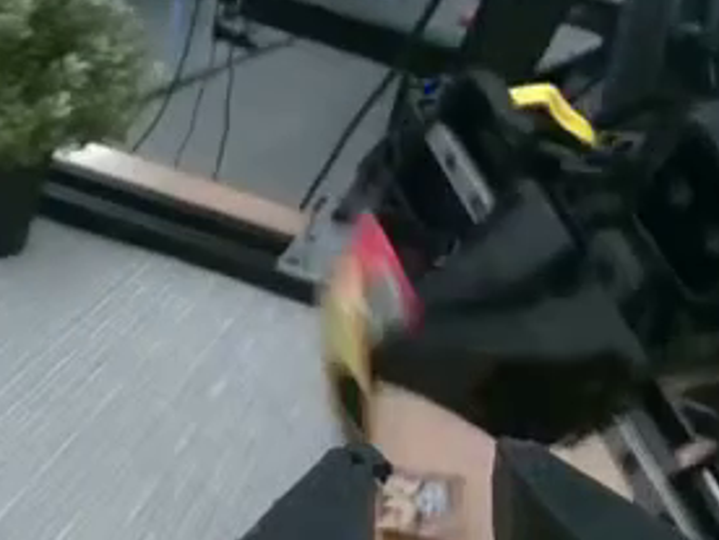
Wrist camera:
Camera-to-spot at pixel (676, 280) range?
25.9 cm
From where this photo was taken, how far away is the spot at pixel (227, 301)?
58.0 cm
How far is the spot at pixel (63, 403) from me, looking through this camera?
43.6 cm
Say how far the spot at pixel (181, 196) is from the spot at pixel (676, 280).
50.2 cm
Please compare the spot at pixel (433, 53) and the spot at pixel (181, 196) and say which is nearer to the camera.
The spot at pixel (181, 196)
